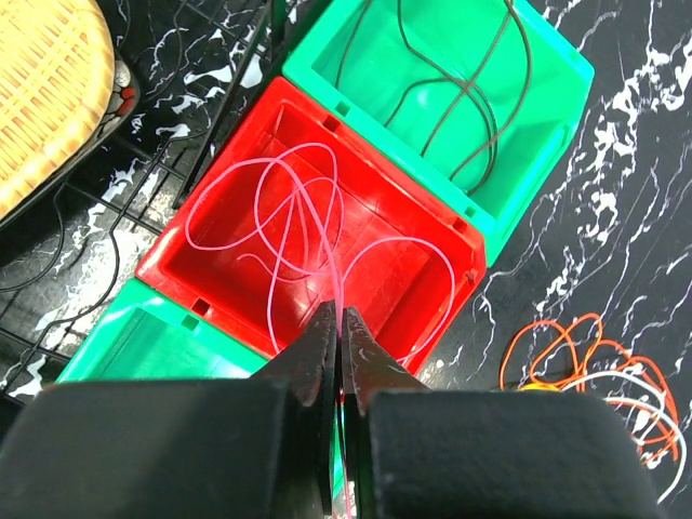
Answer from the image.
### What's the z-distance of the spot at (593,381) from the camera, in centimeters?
Maybe 35.9 centimeters.

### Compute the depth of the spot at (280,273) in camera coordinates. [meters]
0.287 meters, roughly.

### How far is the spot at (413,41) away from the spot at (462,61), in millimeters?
They're about 37 millimeters apart.

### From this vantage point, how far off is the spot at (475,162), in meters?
Maybe 0.315 meters.

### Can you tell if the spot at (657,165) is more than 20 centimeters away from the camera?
Yes

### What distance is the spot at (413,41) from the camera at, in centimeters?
It's roughly 29.3 centimeters from the lens.

